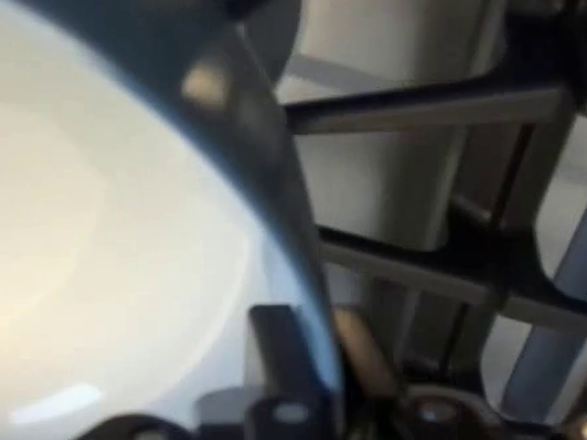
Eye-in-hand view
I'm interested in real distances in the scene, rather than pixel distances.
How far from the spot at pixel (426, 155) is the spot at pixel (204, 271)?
Roughly 17.4 cm
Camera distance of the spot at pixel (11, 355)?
Roughly 22.0 cm
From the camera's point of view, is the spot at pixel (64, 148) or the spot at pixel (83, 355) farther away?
The spot at pixel (83, 355)
